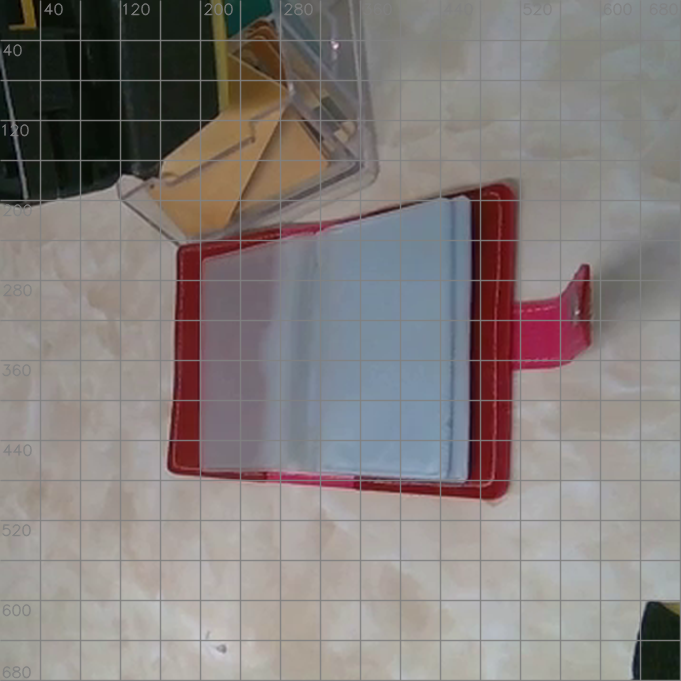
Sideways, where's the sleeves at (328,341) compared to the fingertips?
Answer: 2.2 cm right
